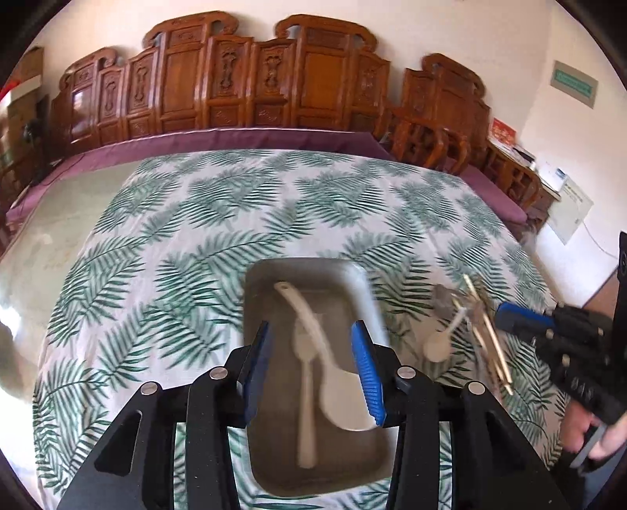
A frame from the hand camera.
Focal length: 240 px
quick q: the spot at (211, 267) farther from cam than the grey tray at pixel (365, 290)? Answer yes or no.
yes
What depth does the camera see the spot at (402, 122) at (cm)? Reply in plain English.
The spot at (402, 122) sits 86 cm from the camera.
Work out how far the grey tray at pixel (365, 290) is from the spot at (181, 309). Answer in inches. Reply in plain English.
Straight-line distance, the grey tray at pixel (365, 290) to the spot at (181, 309): 8 in.
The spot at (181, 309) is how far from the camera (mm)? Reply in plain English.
Looking through the camera, the spot at (181, 309) is about 239 mm away.
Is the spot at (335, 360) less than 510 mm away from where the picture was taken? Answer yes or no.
yes
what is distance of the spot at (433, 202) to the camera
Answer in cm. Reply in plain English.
From the viewpoint of this photo, the spot at (433, 202) is 50 cm away.
